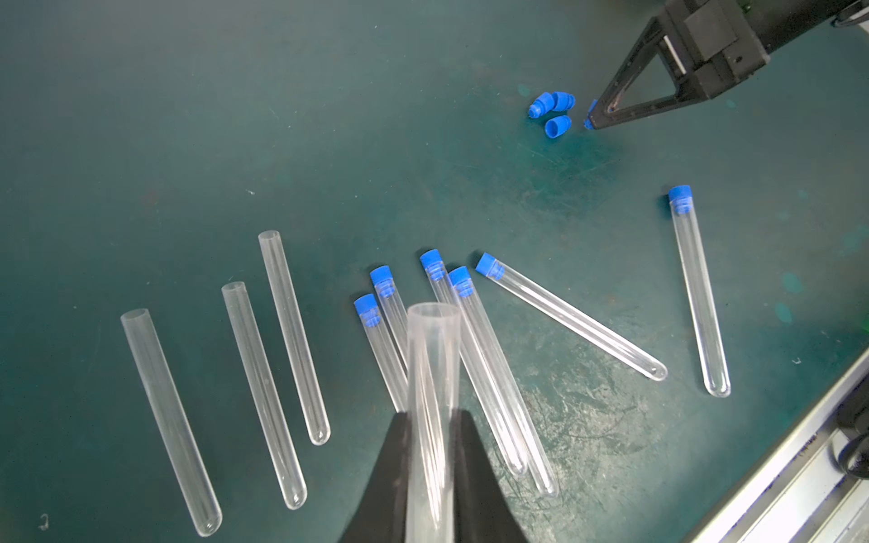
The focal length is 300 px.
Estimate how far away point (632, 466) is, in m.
0.212
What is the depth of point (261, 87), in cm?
26.9
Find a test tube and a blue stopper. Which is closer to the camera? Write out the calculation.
Test tube: at (269, 238), depth: about 23.6 cm
Blue stopper: at (544, 102), depth: about 27.1 cm
Depths: 23.6 < 27.1
Closer: test tube
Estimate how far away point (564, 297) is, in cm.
23.9
